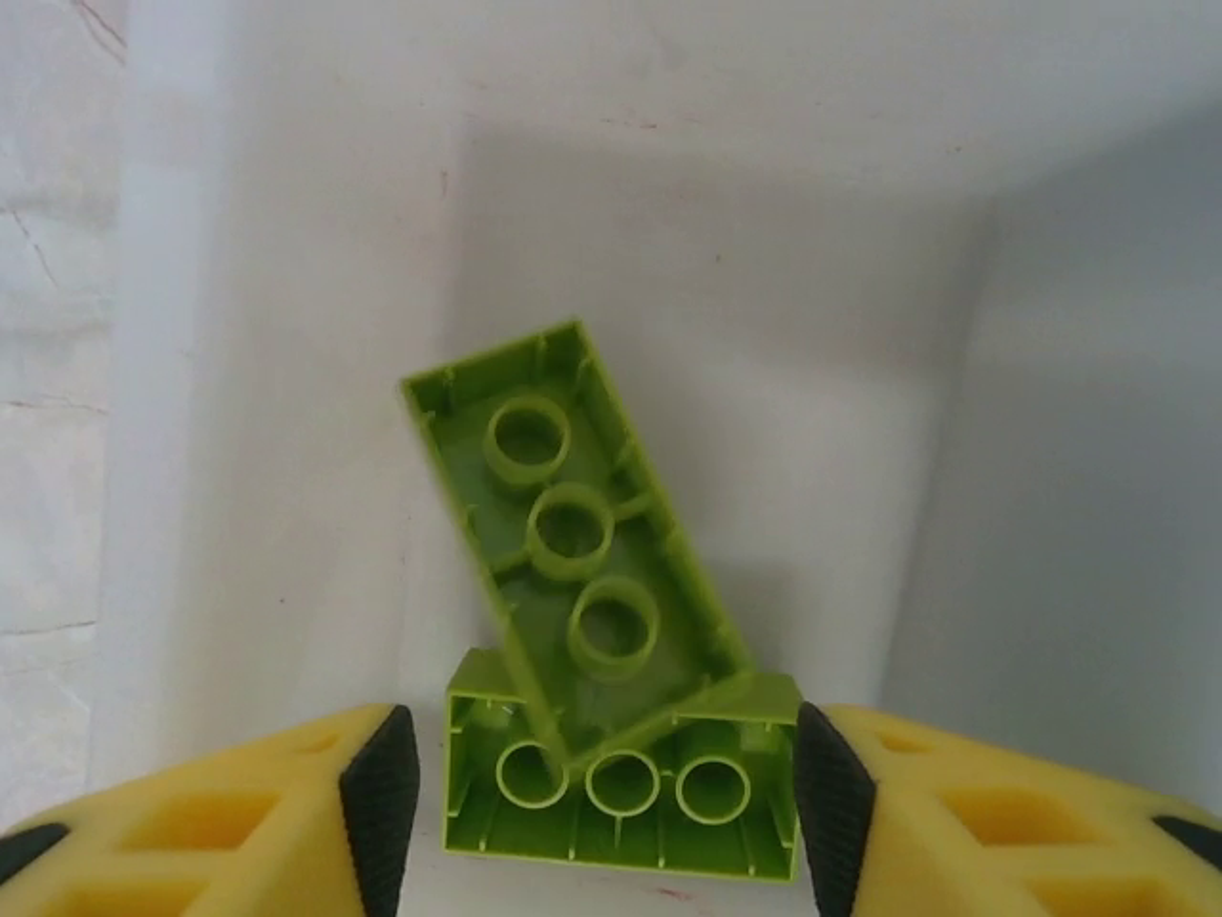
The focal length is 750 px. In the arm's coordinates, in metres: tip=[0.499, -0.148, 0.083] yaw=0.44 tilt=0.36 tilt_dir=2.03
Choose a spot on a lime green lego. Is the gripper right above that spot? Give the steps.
Lime green lego: at (617, 631)
Where the gripper would land: (606, 664)
Gap right in the picture ≈ 0.003 m
Gap up in the picture ≈ 0.003 m
Picture right, in the arm's axes = (cos(yaw), sin(yaw)) = (cos(0.44), sin(0.44)) = (0.905, 0.426)
Picture up, in the arm's axes = (-sin(yaw), cos(yaw)) = (-0.426, 0.905)
Move = gap right × picture right + gap up × picture up = 0.003 × (0.905, 0.426) + 0.003 × (-0.426, 0.905) = (0.001, 0.004) m
New position = tip + move = (0.499, -0.148) + (0.001, 0.004) = (0.500, -0.144) m
Distance to move = √(0.001² + 0.004²) = 0.004 m
Lined up (within 0.02 m)? 0.004 < 0.02, so yes
